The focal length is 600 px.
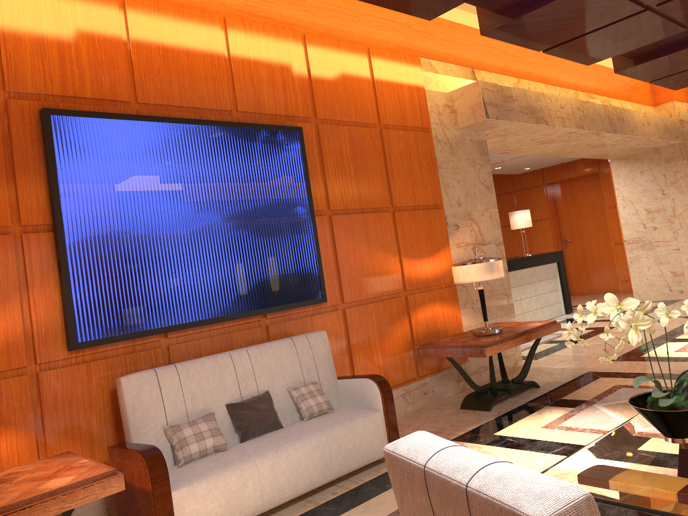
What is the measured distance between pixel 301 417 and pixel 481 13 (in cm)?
381

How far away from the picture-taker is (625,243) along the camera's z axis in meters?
11.4

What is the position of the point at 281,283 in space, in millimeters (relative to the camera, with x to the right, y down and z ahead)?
(-475, 375, 4550)

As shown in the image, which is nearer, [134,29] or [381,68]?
[134,29]

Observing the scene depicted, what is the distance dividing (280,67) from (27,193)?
2.27 m

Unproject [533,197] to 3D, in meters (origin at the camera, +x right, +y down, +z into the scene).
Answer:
(4.49, -0.86, 14.12)

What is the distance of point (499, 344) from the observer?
4.93 meters

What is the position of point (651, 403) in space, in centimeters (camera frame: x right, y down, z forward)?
(124, 68, 240)

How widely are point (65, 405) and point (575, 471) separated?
277 centimetres

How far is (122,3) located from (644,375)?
211 inches

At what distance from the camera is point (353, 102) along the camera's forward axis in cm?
545

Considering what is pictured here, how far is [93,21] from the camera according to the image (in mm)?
3900

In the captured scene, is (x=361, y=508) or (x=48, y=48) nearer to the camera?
(x=361, y=508)

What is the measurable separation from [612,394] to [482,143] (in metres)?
3.10

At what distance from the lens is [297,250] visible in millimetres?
4695

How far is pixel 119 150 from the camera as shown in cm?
384

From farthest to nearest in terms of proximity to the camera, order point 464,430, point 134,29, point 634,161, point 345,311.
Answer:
point 634,161
point 345,311
point 464,430
point 134,29

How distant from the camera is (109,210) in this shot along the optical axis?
12.3 feet

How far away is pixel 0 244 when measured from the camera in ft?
11.0

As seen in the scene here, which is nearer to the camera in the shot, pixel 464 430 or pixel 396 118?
pixel 464 430

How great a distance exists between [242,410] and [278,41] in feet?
9.71

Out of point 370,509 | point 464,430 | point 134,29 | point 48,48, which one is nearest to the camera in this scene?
point 370,509

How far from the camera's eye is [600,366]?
6.14 metres
